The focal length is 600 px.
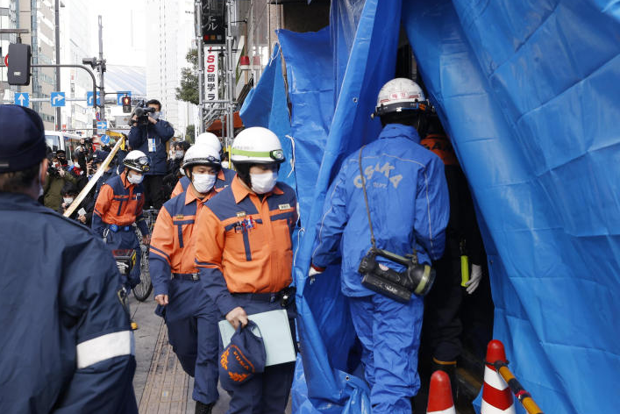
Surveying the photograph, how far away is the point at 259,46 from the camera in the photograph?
975cm

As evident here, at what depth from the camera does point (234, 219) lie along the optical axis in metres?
3.43

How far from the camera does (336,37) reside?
458 cm

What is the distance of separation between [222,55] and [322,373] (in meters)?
26.0

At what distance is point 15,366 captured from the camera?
1.55 m

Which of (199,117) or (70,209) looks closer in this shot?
(70,209)

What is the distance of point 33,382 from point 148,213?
27.6 feet

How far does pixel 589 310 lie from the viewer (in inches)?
83.1

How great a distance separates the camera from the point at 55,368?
160 centimetres

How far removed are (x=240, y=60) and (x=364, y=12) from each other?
10829 millimetres

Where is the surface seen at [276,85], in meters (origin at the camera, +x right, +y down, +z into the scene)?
(-0.32, -1.18, 5.83)

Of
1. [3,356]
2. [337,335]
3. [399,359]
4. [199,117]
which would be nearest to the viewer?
[3,356]

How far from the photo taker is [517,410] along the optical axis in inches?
108

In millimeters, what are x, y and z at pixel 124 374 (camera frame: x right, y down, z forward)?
(-526, 472, 1702)

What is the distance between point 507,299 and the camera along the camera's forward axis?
2.95 metres

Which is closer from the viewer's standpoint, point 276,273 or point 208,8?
point 276,273

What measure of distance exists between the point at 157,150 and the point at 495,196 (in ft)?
24.0

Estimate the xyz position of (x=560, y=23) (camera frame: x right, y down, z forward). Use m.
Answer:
(0.74, -0.55, 1.83)

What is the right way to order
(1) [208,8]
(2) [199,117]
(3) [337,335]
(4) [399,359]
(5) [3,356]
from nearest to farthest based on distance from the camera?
1. (5) [3,356]
2. (4) [399,359]
3. (3) [337,335]
4. (1) [208,8]
5. (2) [199,117]

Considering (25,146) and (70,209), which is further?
(70,209)

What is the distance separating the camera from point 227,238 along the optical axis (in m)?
3.46

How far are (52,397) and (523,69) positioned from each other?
5.88 ft

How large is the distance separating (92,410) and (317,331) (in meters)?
2.03
